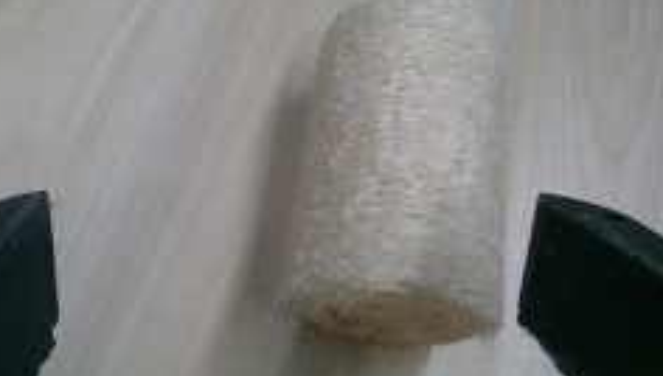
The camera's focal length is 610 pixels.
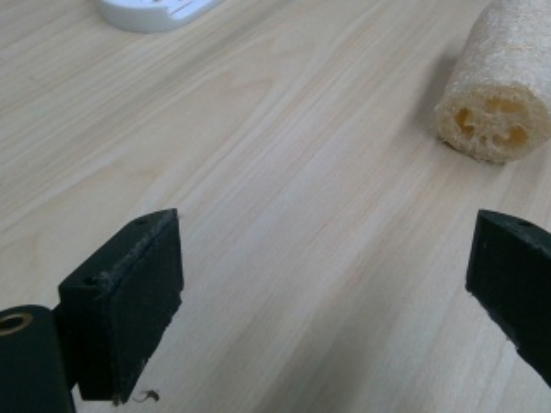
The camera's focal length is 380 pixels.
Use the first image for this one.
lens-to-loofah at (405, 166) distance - 12.9 cm.
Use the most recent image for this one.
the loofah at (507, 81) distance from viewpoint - 14.0 cm.
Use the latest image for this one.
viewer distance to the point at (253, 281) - 14.5 cm.
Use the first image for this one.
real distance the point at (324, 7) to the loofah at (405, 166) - 10.3 cm.
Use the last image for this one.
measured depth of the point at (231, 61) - 21.1 cm.
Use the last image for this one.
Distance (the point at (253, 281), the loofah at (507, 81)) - 12.5 cm.
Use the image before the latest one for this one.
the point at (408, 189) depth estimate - 12.7 cm.
